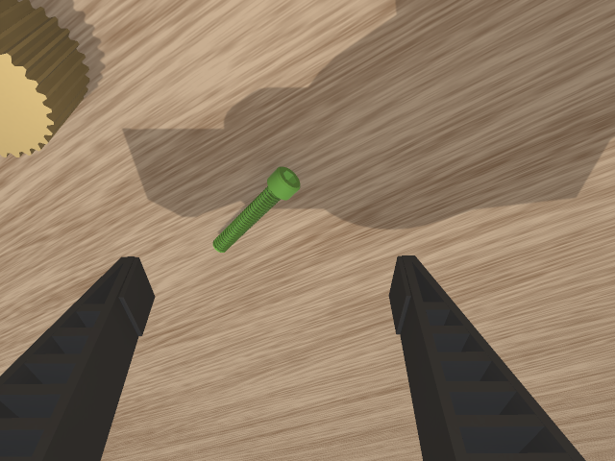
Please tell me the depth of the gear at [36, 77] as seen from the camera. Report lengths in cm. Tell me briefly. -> 8.7 cm.
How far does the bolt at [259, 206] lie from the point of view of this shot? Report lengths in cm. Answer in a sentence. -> The depth is 13.1 cm.
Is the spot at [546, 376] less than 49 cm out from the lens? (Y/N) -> Y
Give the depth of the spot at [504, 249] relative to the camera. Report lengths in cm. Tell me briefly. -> Somewhere near 15.6 cm.
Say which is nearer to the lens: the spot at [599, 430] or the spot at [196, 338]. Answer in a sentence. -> I'd say the spot at [196, 338].
